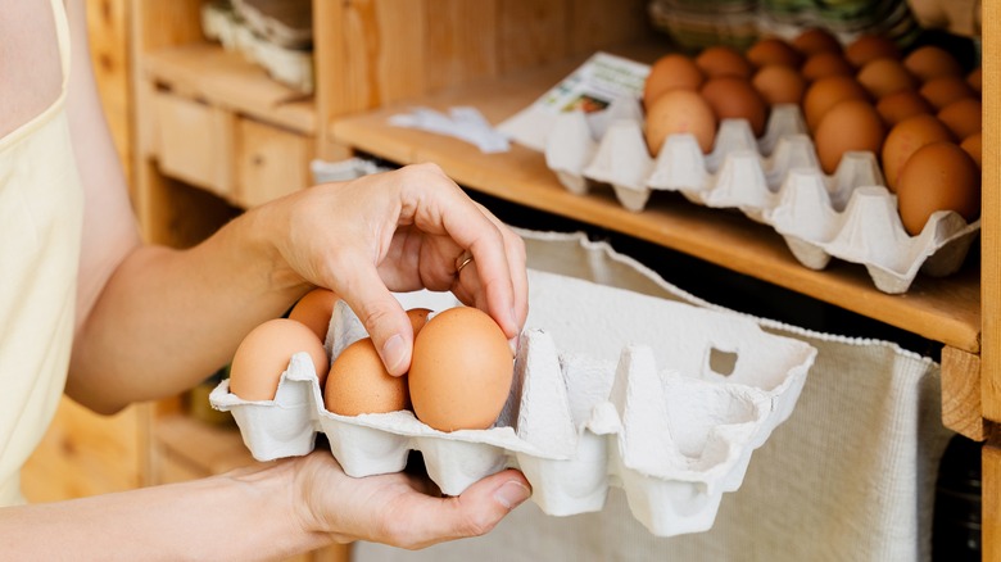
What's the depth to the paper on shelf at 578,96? Its depth is about 1.25 m.
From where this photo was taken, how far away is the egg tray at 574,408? It's about 0.90 m away.
